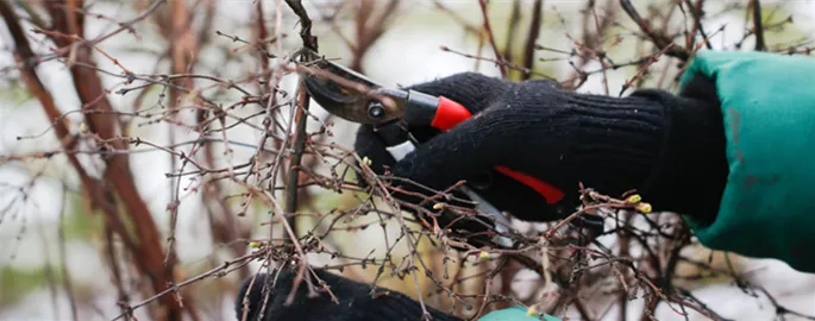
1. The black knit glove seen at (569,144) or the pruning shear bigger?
It's the black knit glove.
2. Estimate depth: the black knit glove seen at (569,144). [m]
Looks like 0.772 metres.
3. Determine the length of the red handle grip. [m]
0.106 metres or so.
